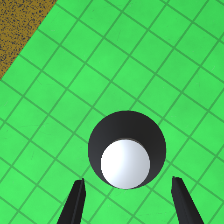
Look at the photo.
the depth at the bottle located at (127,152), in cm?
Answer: ~13.4 centimetres
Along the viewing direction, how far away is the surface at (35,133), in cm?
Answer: ~34.0 centimetres
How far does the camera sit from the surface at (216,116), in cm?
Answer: ~31.8 centimetres
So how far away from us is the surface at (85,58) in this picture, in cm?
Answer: ~33.6 centimetres
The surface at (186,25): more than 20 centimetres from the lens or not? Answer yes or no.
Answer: Yes
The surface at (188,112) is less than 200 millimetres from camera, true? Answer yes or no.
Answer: No
